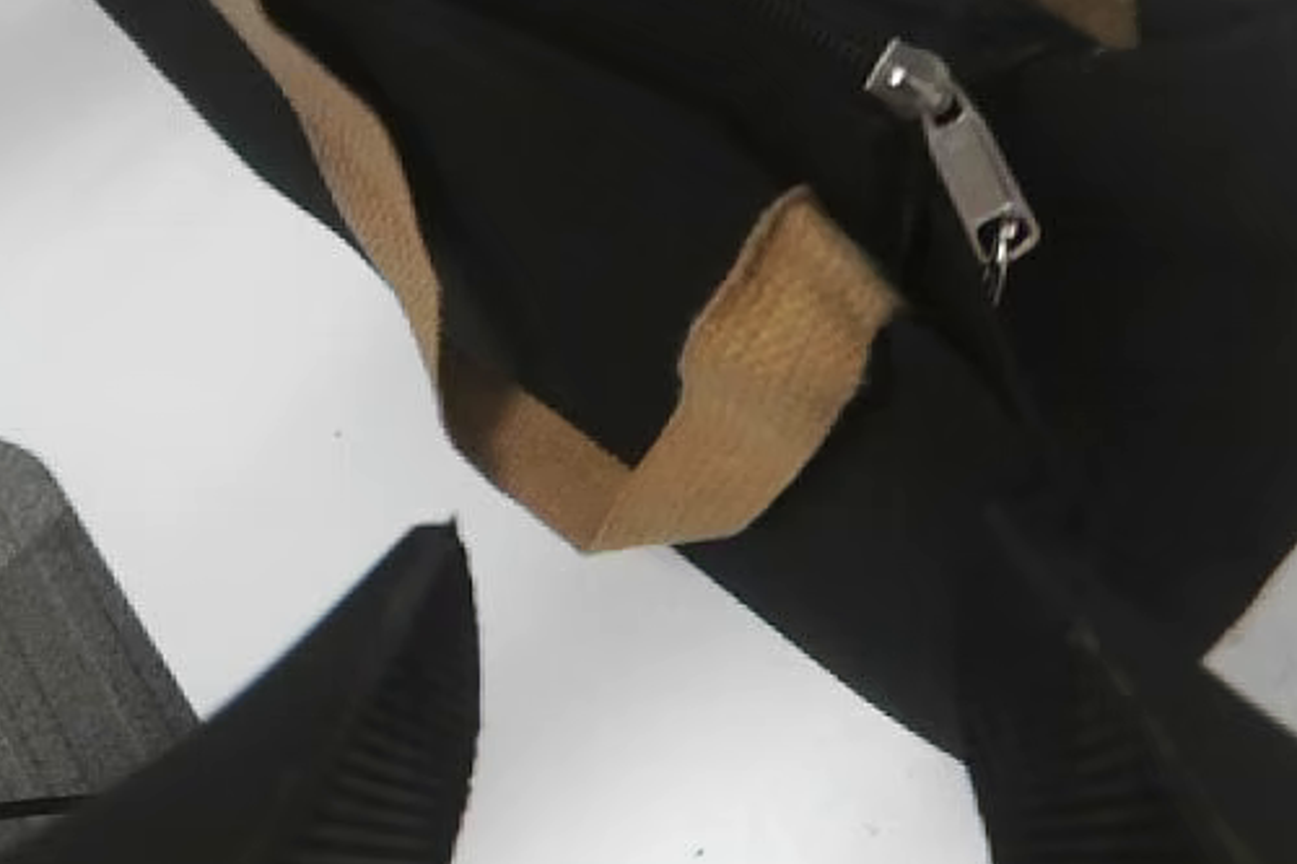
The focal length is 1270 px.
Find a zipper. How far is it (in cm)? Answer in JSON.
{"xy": [909, 79], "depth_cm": 16.4}
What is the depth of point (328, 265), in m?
0.410
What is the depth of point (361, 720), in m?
0.087
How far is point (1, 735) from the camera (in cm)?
143.9
